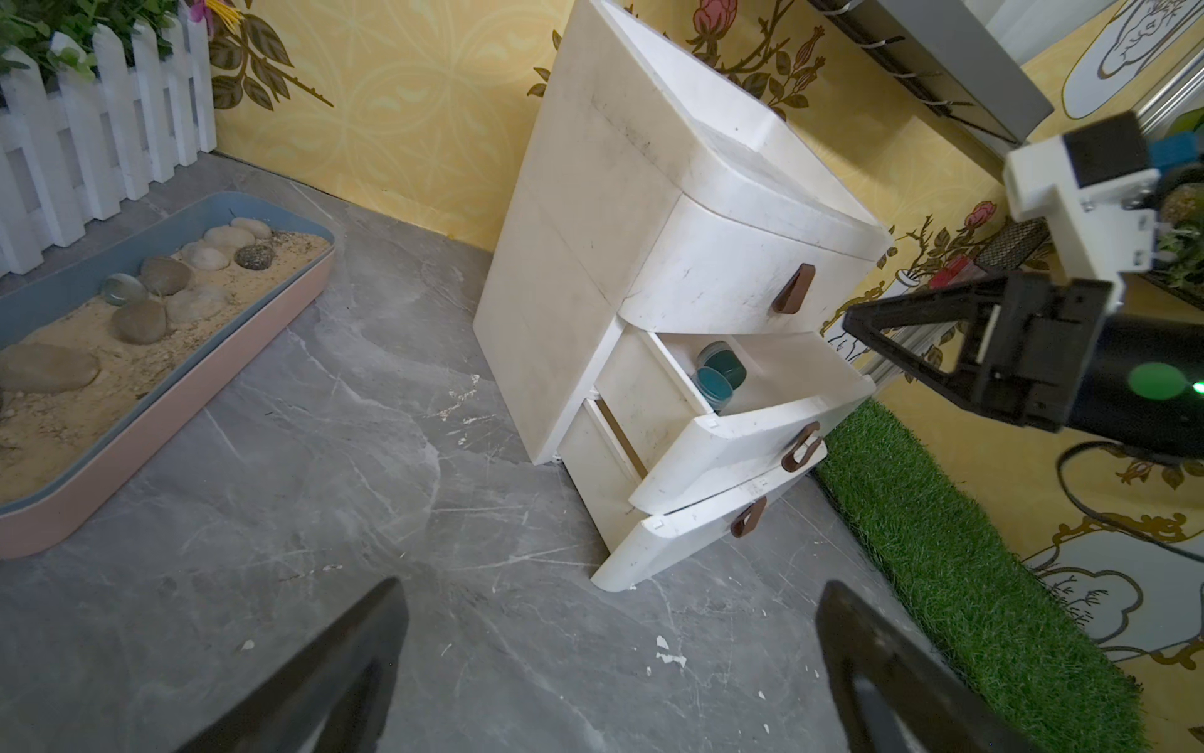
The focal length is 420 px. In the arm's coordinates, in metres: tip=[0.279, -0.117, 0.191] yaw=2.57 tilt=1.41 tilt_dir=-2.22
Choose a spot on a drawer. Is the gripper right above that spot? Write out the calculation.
Drawer: at (700, 450)
Where the gripper would land: below the image
Offset right in the image ≈ 0.079 m
Offset up in the image ≈ 0.112 m
Image right, in the arm's axes = (cos(yaw), sin(yaw)) = (cos(2.57), sin(2.57)) = (-0.841, 0.541)
Image up, in the arm's axes = (-sin(yaw), cos(yaw)) = (-0.541, -0.841)
Move = offset right × image right + offset up × image up = 0.079 × (-0.841, 0.541) + 0.112 × (-0.541, -0.841) = (-0.127, -0.051) m
Target = tip + move = (0.279, -0.117) + (-0.127, -0.051) = (0.152, -0.168) m
Distance to move = √((-0.127)² + (-0.051)²) = 0.137 m
Lined up (within 0.02 m)? 0.137 ≥ 0.02, so no
